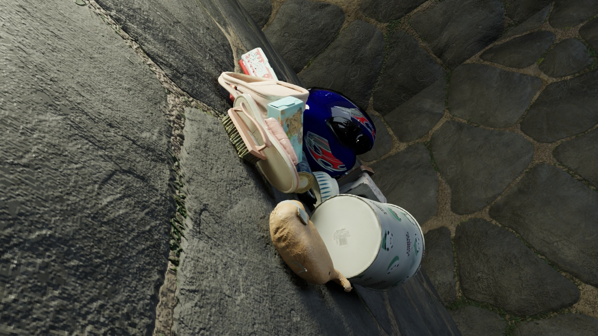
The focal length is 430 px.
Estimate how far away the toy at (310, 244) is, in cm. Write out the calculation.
Edge pixels: (291, 200), (347, 292)
Physical size parallel to the image plane: about 20.7 cm
Apparent size = sqrt((347 - 291)^2 + (292 - 200)^2) = 108 px
Distance = focal length * physical size / apparent size = 430 * 20.7 / 108 = 82.4 cm
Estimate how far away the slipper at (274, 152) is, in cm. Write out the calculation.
Edge pixels: (236, 97), (294, 193)
Physical size parallel to the image plane: about 26.2 cm
Apparent size = sqrt((294 - 236)^2 + (193 - 97)^2) = 112 px
Distance = focal length * physical size / apparent size = 430 * 26.2 / 112 = 100.6 cm
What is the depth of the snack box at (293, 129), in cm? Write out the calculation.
Edge pixels: (299, 99), (299, 161)
Physical size parallel to the image plane: about 15.4 cm
Apparent size = 161 - 99 = 62 px
Distance = focal length * physical size / apparent size = 430 * 15.4 / 62 = 106.8 cm
